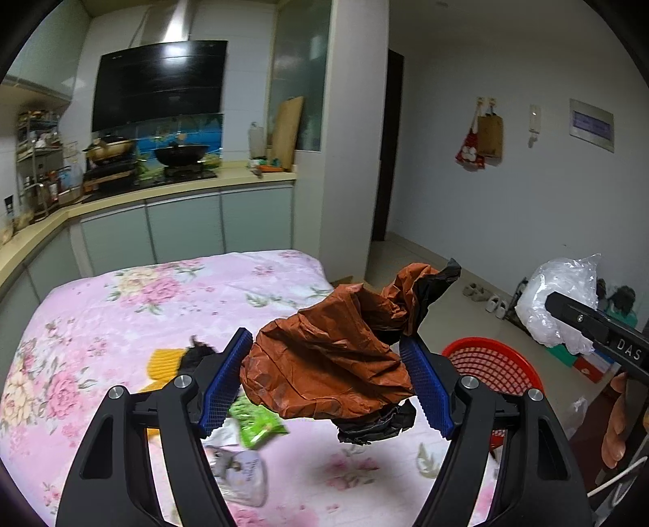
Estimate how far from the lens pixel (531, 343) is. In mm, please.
Roughly 1209 mm from the viewpoint.
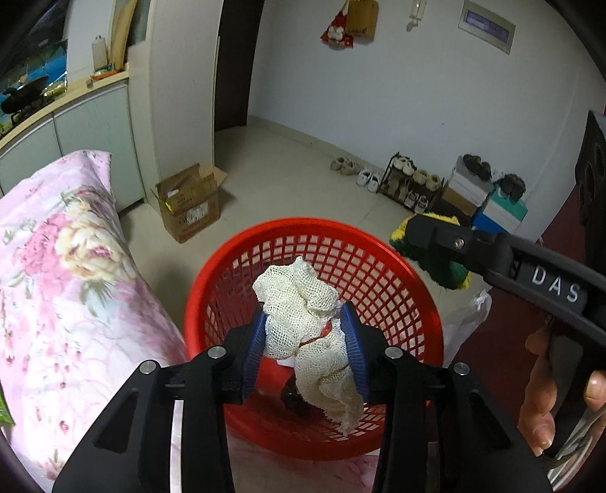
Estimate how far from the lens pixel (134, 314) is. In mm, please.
Roughly 125 mm from the viewpoint.
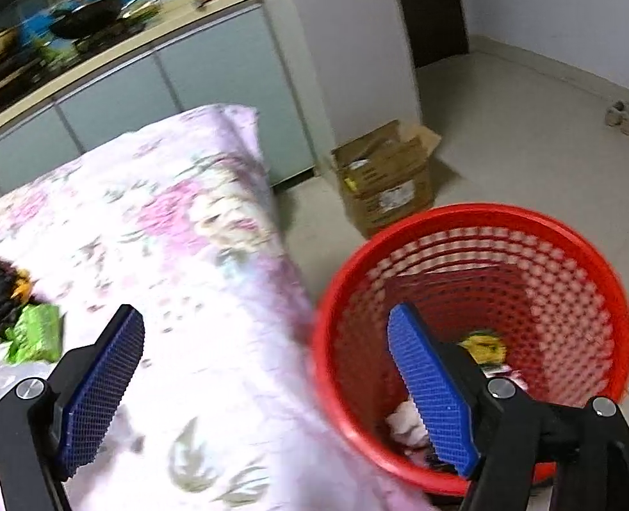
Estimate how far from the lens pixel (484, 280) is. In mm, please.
Roughly 313 mm from the viewpoint.
